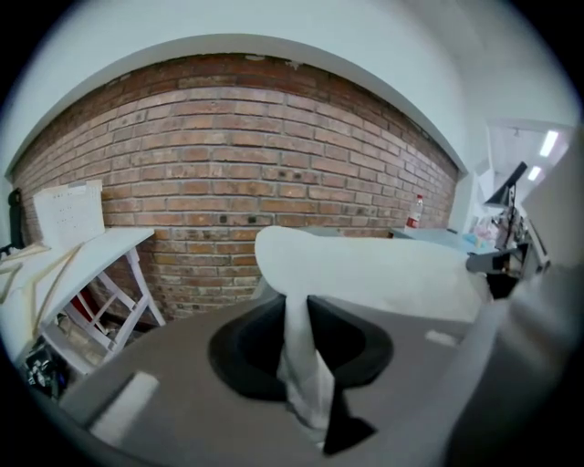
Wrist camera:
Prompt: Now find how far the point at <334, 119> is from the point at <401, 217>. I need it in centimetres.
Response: 69.6 cm

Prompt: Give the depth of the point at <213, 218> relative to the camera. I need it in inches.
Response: 18.5 in

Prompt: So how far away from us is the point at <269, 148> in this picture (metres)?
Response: 0.444 m

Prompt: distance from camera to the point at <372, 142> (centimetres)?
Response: 53.5 cm

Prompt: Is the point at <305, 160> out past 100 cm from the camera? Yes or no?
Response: no

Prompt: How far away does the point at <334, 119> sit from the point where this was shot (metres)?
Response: 0.462 m

